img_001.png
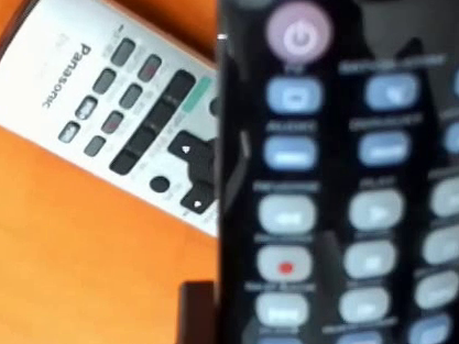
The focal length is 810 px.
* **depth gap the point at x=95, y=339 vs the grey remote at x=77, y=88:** 2.8 inches
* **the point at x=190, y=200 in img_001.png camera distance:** 10.0 inches
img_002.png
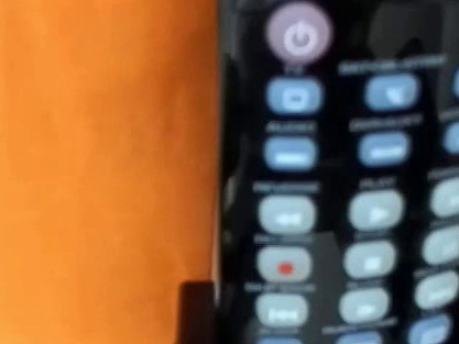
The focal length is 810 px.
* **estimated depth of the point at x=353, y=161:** 5.0 inches
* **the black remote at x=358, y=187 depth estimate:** 5.1 inches
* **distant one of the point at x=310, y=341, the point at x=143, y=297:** The point at x=143, y=297
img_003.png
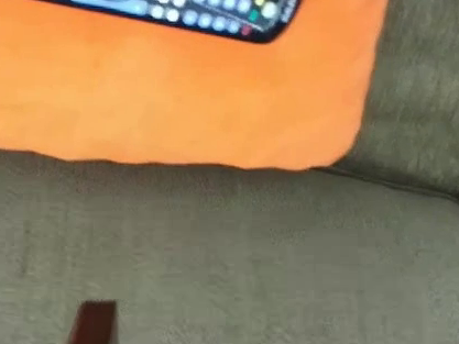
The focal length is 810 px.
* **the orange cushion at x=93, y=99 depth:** 18.9 inches
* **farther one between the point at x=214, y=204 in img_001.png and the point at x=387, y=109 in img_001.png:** The point at x=214, y=204 in img_001.png
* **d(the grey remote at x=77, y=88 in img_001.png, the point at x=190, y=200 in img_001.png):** 2.0 inches
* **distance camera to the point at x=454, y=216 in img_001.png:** 5.3 inches
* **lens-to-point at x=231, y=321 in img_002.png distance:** 5.6 inches
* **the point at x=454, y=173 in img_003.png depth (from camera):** 31.2 inches
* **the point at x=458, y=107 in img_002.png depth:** 5.0 inches
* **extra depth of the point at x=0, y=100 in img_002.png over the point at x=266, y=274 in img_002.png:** 1.5 inches
